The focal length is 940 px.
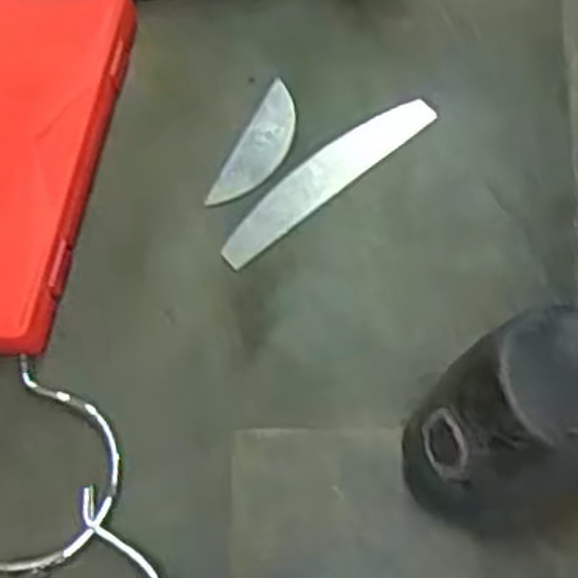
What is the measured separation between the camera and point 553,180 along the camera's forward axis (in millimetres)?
553

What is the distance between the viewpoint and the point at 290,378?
511mm

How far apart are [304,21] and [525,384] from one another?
1.189 ft

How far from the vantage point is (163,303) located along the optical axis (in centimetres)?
54.4

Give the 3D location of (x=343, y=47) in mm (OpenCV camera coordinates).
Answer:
(37, -160, 625)

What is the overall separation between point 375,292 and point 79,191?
189 millimetres

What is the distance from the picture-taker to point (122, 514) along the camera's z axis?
1.579ft

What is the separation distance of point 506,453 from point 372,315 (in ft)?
0.53

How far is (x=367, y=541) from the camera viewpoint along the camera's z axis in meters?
0.47

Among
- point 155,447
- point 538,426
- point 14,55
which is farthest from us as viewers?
point 14,55

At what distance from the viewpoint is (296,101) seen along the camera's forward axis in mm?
602

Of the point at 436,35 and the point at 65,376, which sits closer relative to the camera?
the point at 65,376

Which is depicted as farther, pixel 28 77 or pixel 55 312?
pixel 28 77

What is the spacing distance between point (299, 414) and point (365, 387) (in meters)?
0.04

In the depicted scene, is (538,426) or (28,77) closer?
(538,426)

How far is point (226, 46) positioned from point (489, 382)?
34.8 centimetres

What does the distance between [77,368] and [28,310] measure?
0.04 m

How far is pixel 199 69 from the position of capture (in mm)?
622

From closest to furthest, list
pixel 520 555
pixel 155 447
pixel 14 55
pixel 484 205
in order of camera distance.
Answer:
pixel 520 555 < pixel 155 447 < pixel 484 205 < pixel 14 55

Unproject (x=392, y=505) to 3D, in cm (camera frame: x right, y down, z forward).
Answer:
(5.2, 10.9, 47.3)

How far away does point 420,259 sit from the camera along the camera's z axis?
0.54 meters

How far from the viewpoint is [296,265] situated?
54.7 cm

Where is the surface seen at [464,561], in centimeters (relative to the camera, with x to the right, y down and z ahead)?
(8.5, 13.2, 45.2)
